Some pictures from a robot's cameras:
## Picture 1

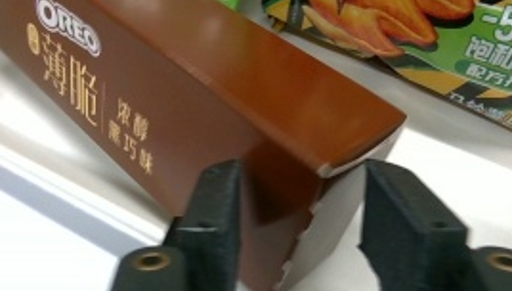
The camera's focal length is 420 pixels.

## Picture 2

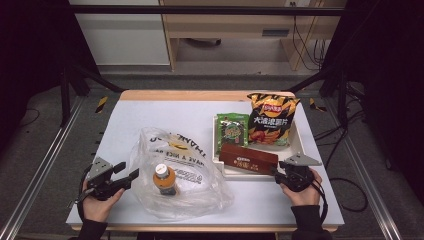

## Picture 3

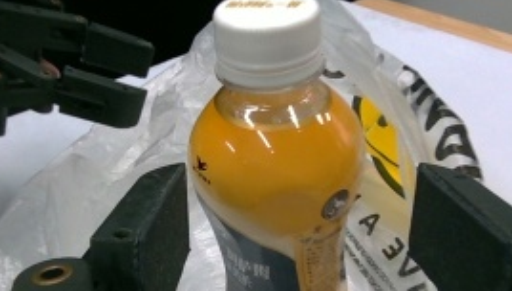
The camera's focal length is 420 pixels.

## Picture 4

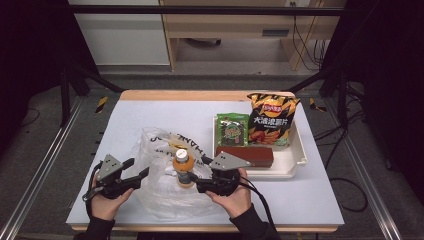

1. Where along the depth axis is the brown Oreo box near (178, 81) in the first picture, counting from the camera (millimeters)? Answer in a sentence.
The brown Oreo box near (178, 81) in the first picture has a depth from the camera of 104 mm.
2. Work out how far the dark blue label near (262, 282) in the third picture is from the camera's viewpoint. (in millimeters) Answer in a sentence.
The dark blue label near (262, 282) in the third picture sits 149 mm from the camera.
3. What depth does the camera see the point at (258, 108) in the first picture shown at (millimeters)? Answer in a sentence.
The photo places the point at (258, 108) in the first picture shown at a depth of 94 mm.
